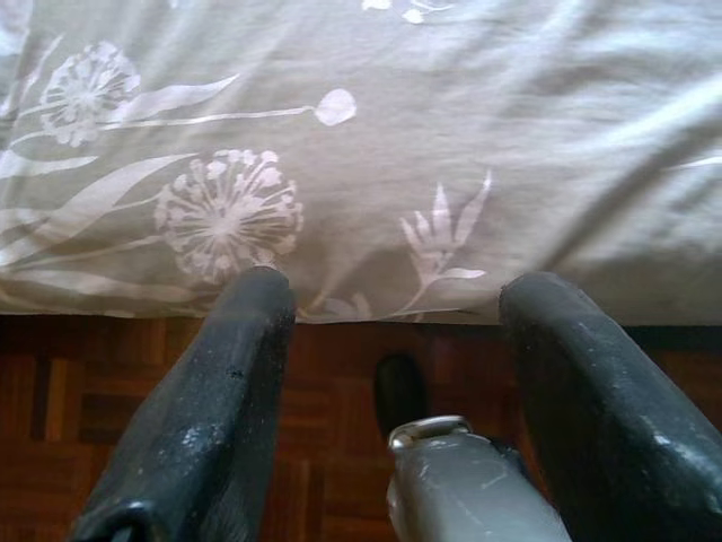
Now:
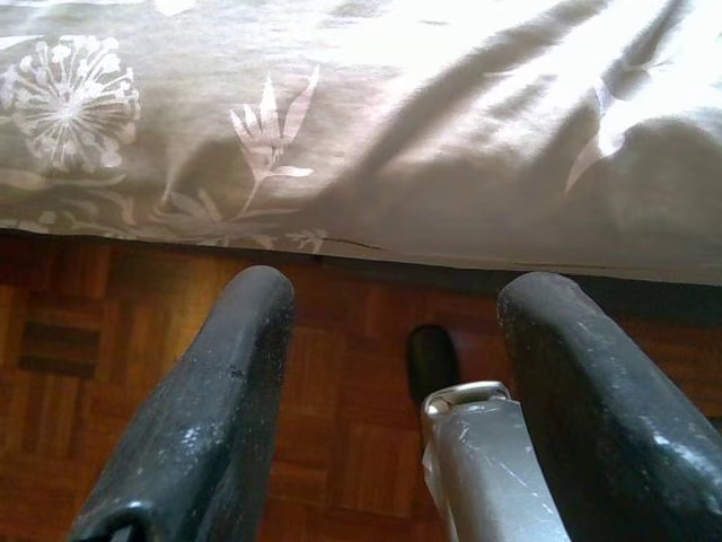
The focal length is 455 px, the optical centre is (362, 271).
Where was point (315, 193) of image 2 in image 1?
[488, 295]
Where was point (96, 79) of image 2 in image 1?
[255, 193]
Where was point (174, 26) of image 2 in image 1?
[336, 136]
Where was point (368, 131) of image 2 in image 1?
[546, 232]
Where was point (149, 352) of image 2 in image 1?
hidden
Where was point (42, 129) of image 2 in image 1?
[194, 245]
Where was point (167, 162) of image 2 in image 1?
[325, 270]
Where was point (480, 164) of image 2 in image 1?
[660, 257]
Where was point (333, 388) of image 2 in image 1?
hidden
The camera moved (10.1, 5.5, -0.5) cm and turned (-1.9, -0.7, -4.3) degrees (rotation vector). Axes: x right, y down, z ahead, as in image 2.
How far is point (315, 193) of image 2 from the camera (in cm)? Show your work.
Match in image 1: (488, 295)
Lens distortion: small
Corrected for the turn = (488, 295) rotated by (1.9, 0.7, 4.3) degrees = (492, 290)
Disparity in x = 492 - 315 = 177 px
Pixels from centre = 492 - 362 = 130 px
Depth = (focal length * move right - pixels from centre * move ahead) / disparity = (455 * 10.1 - 130 * (-0.5)) / 177 = (4595.5 - (-65)) / 177 = 4660.5 / 177 = 26.3 cm
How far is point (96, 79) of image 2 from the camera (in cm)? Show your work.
Match in image 1: (255, 193)
Lens distortion: small
Corrected for the turn = (255, 193) rotated by (1.9, 0.7, 4.3) degrees = (267, 170)
Disparity in x = 267 - 96 = 171 px
Pixels from centre = 267 - 362 = -95 px
Depth = (focal length * move right - pixels from centre * move ahead) / disparity = (455 * 10.1 - (-95) * (-0.5)) / 171 = (4595.5 - 47.5) / 171 = 4548 / 171 = 26.6 cm
